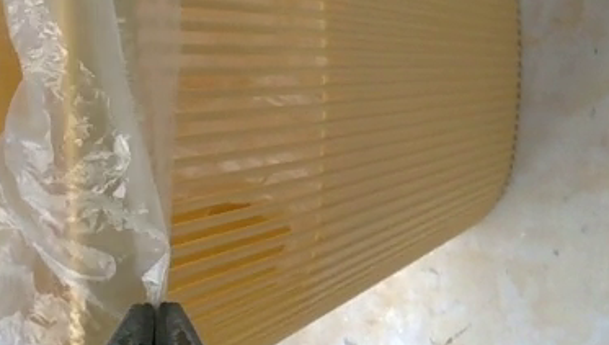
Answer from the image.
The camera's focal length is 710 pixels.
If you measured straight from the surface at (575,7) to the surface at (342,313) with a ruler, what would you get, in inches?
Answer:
Close to 8.7 in.
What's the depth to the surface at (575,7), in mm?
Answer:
I'd say 374 mm.
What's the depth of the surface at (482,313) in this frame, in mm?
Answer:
Looks like 415 mm.
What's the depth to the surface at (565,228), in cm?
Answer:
The depth is 38.5 cm.
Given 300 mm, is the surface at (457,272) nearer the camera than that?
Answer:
no
